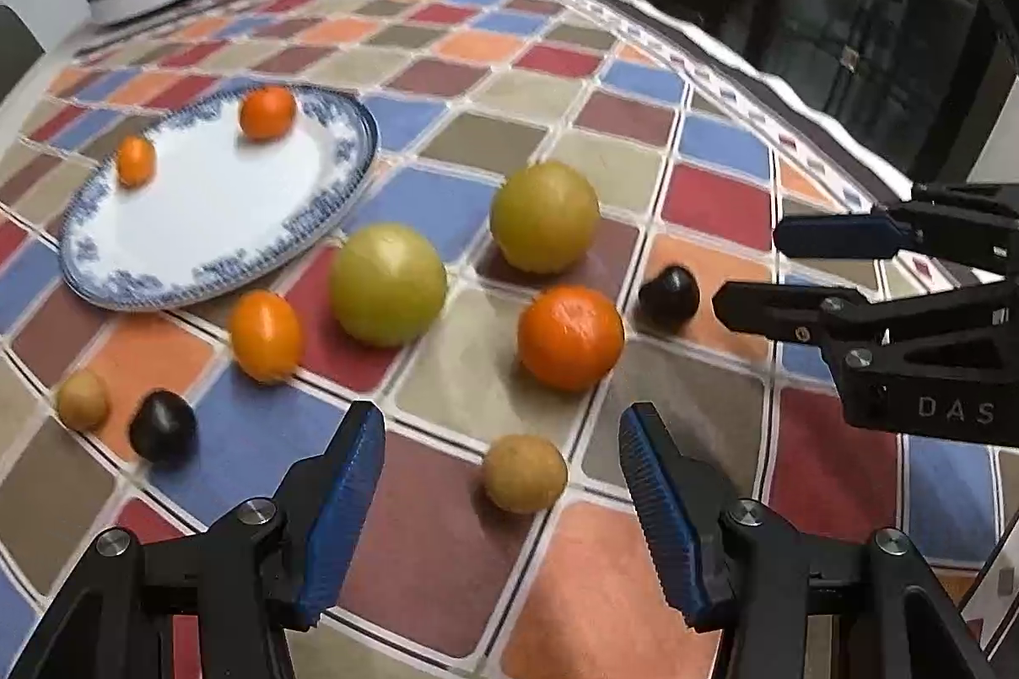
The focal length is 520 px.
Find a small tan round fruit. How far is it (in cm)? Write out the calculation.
Position in the image: (525, 474)
Endpoints: (482, 475), (568, 475)
Apparent size = 568 − 482 = 86 px
Actual size ≈ 2.8 cm
Depth = focal length × actual size ÷ apparent size = 520 × 2.8 ÷ 86 = 16.9 cm
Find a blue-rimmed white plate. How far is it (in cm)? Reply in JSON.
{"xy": [87, 249], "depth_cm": 23.2}
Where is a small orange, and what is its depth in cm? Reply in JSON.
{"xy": [266, 337], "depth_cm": 18.1}
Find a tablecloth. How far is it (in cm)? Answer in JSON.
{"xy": [475, 552], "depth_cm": 15.5}
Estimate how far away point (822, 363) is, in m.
0.209
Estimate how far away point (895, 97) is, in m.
0.959
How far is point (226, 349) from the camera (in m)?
0.205
